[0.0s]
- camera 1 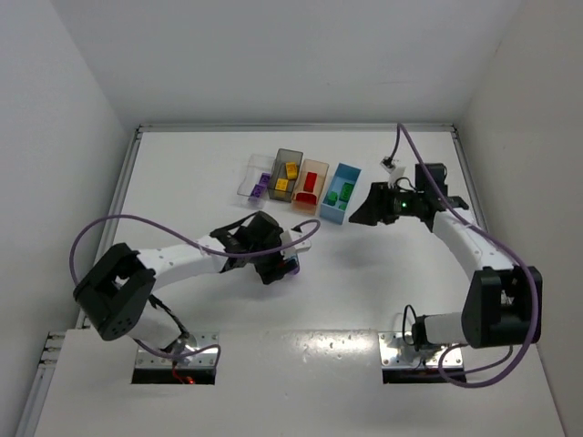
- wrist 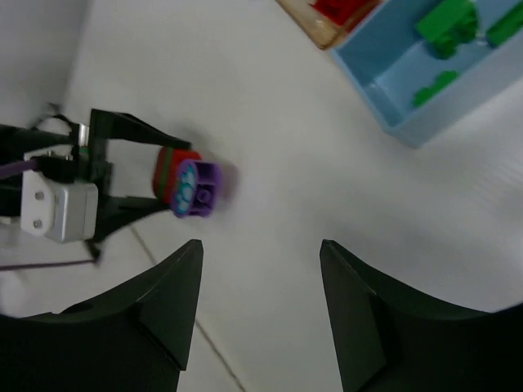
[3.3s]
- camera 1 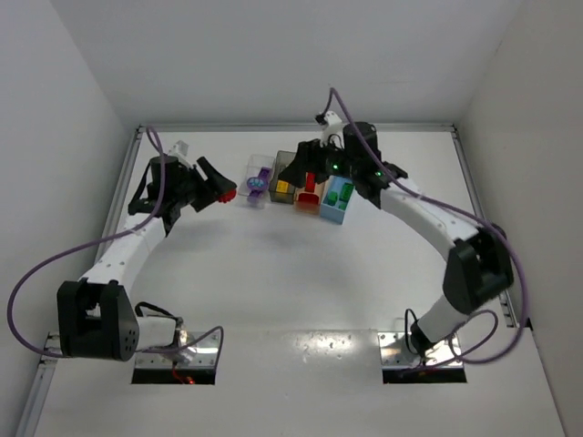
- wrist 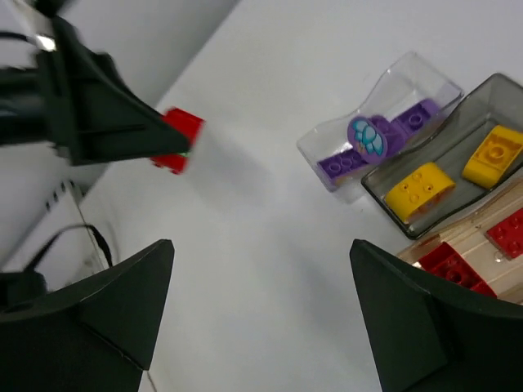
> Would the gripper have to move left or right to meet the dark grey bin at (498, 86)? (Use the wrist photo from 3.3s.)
right
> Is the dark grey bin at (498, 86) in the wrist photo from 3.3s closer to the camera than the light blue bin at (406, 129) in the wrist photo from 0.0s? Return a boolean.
false
